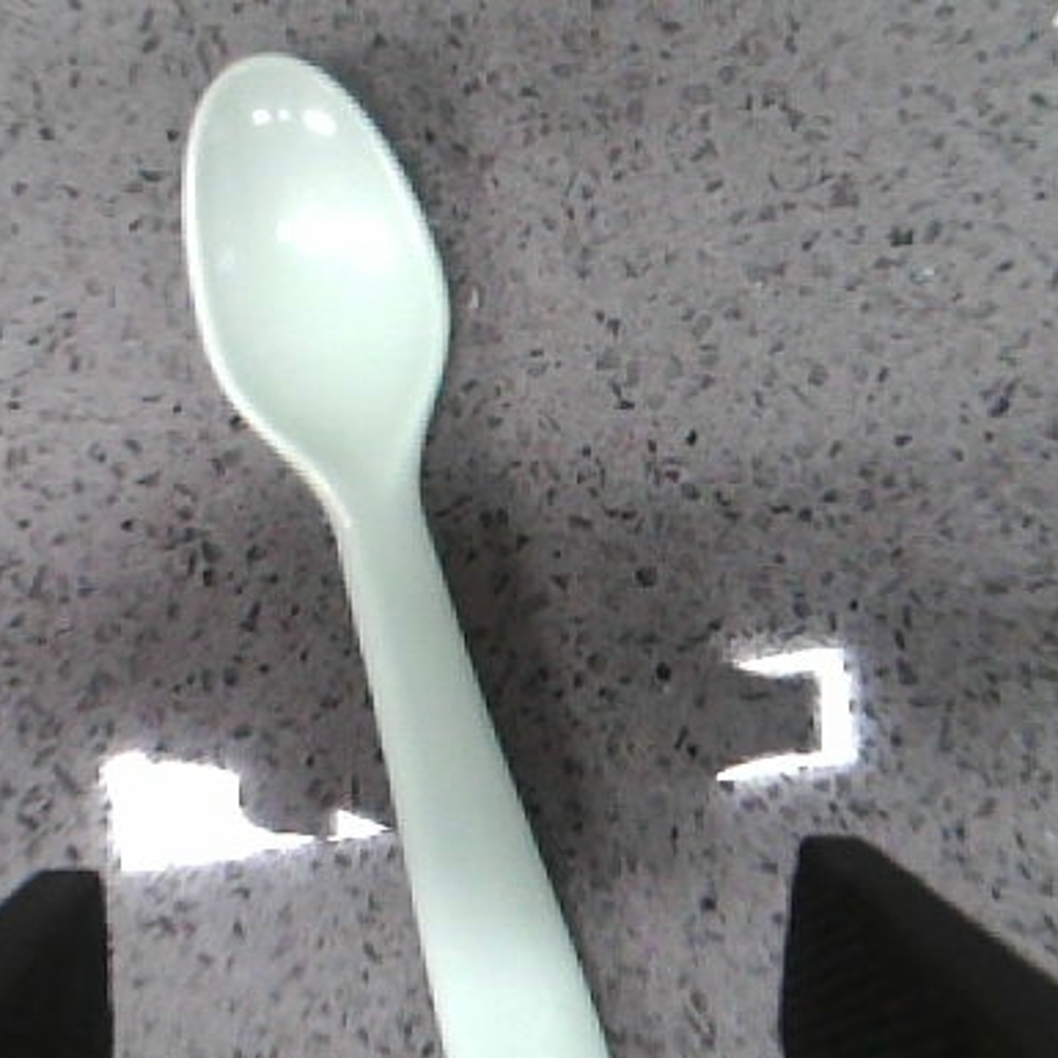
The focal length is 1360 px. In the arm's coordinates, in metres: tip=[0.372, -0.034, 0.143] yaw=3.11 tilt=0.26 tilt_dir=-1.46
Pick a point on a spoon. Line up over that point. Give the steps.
Spoon: pixel (311, 254)
Going straight down, the gripper lands at: (452, 782)
Gap right in the image ≈ -0.019 m
Gap up in the image ≈ 0.066 m
Image right, in the arm's axes = (cos(yaw), sin(yaw)) = (cos(3.11), sin(3.11)) = (-1.000, 0.032)
Image up, in the arm's axes = (-sin(yaw), cos(yaw)) = (-0.032, -1.000)
Move = gap right × image right + gap up × image up = -0.019 × (-1.000, 0.032) + 0.066 × (-0.032, -1.000) = (0.017, -0.067) m
Target = tip + move = (0.372, -0.034) + (0.017, -0.067) = (0.389, -0.101) m
Distance to move = √(0.017² + (-0.067)²) = 0.069 m
Lined up already (within 0.02 m)? 0.069 ≥ 0.02, so no
